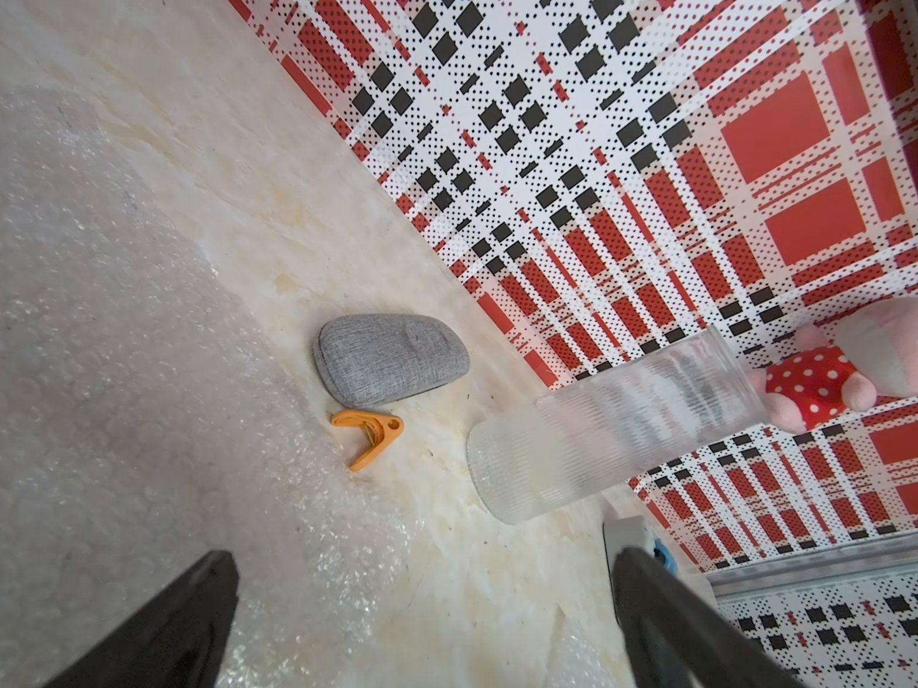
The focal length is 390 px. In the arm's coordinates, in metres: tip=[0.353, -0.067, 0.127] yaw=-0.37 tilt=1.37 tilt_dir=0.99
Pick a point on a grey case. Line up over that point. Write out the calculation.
Grey case: pixel (383, 357)
Where the gripper would land: (205, 649)
Offset right in the image ≈ 0.041 m
Offset up in the image ≈ 0.148 m
Image right, in the arm's axes = (cos(yaw), sin(yaw)) = (cos(-0.37), sin(-0.37)) = (0.932, -0.362)
Image up, in the arm's axes = (-sin(yaw), cos(yaw)) = (0.362, 0.932)
Move = offset right × image right + offset up × image up = 0.041 × (0.932, -0.362) + 0.148 × (0.362, 0.932) = (0.092, 0.123) m
New position = tip + move = (0.353, -0.067) + (0.092, 0.123) = (0.445, 0.056) m
Distance to move = √(0.092² + 0.123²) = 0.154 m
Lined up before the move (within 0.02 m)? 0.154 ≥ 0.02, so no
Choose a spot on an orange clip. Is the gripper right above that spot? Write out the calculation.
Orange clip: pixel (383, 427)
Where the gripper would land: (205, 649)
Offset right in the image ≈ 0.065 m
Offset up in the image ≈ 0.120 m
Image right, in the arm's axes = (cos(yaw), sin(yaw)) = (cos(-0.37), sin(-0.37)) = (0.932, -0.362)
Image up, in the arm's axes = (-sin(yaw), cos(yaw)) = (0.362, 0.932)
Move = offset right × image right + offset up × image up = 0.065 × (0.932, -0.362) + 0.120 × (0.362, 0.932) = (0.104, 0.088) m
New position = tip + move = (0.353, -0.067) + (0.104, 0.088) = (0.457, 0.021) m
Distance to move = √(0.104² + 0.088²) = 0.136 m
Lined up (within 0.02 m)? 0.136 ≥ 0.02, so no
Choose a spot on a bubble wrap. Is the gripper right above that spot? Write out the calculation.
Bubble wrap: pixel (86, 430)
Where the gripper would land: (205, 649)
Offset right in the image ≈ -0.072 m
Offset up in the image ≈ 0.057 m
Image right, in the arm's axes = (cos(yaw), sin(yaw)) = (cos(-0.37), sin(-0.37)) = (0.932, -0.362)
Image up, in the arm's axes = (-sin(yaw), cos(yaw)) = (0.362, 0.932)
Move = offset right × image right + offset up × image up = -0.072 × (0.932, -0.362) + 0.057 × (0.362, 0.932) = (-0.046, 0.079) m
New position = tip + move = (0.353, -0.067) + (-0.046, 0.079) = (0.307, 0.012) m
Distance to move = √((-0.046)² + 0.079²) = 0.091 m
Lined up (within 0.02 m)? 0.091 ≥ 0.02, so no
